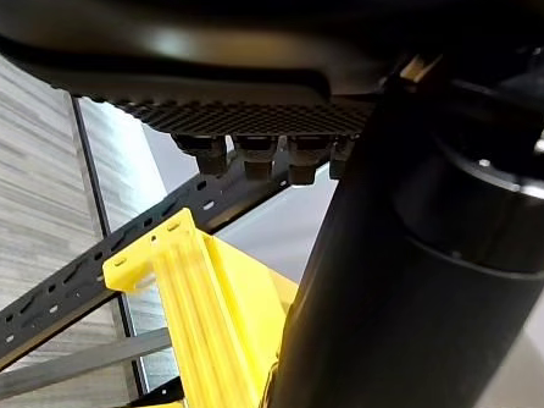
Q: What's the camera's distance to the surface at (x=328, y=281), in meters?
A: approx. 0.068 meters
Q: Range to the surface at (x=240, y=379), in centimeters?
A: approx. 22.9 centimeters
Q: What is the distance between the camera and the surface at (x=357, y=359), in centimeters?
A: approx. 6.7 centimeters
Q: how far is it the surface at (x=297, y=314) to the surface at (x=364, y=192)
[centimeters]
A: approx. 3.4 centimeters
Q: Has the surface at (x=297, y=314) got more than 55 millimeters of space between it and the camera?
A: yes
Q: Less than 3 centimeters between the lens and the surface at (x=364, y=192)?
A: no
